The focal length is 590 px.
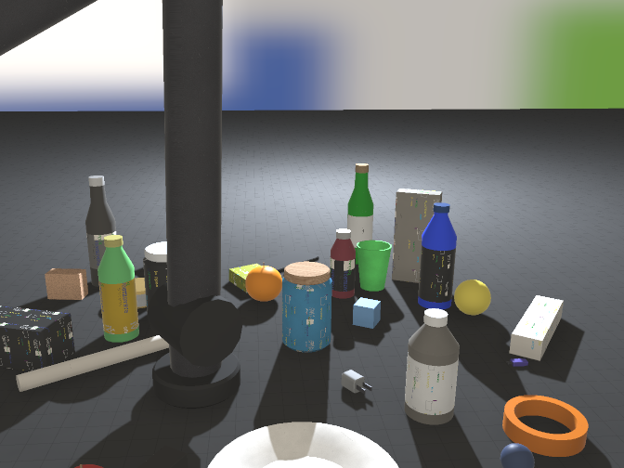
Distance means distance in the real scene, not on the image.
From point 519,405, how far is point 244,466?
377 millimetres

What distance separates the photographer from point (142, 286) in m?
1.157

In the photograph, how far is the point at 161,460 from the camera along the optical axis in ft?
2.165

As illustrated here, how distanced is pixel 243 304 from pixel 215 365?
325 mm

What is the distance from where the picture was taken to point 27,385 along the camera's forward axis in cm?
84.5

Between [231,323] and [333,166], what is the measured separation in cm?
186.7

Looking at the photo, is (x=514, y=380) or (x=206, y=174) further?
(x=514, y=380)

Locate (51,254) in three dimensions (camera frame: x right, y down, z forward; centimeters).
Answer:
(-64.1, 5.1, 144.1)

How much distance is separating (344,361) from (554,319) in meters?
0.384

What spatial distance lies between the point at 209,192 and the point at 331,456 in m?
0.363

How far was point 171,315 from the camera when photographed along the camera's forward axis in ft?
2.635

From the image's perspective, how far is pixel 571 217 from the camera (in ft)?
5.987

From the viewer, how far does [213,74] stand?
2.420ft

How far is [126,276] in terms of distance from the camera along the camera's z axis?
0.982 metres

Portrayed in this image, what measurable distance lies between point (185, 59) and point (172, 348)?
0.393 metres

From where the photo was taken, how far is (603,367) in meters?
0.950

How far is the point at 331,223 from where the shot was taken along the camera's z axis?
174.0 cm

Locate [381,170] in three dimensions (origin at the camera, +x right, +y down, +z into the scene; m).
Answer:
(0.294, -0.272, 2.552)

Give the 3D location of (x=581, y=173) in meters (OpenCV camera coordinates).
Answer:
(1.126, -0.255, 2.521)
